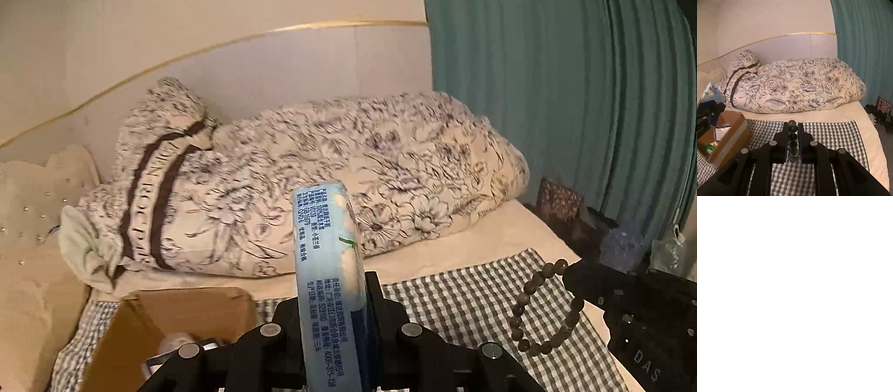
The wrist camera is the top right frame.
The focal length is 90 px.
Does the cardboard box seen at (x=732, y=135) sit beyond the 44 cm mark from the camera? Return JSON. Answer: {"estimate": false}
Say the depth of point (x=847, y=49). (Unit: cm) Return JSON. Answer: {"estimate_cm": 95.5}
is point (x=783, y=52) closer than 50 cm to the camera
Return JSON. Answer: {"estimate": false}
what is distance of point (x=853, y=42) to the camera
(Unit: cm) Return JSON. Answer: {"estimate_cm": 87.5}
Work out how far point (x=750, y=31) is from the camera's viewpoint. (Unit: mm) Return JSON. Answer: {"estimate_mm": 1011}
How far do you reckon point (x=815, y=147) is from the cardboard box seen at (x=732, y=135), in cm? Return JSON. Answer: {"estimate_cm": 35.3}
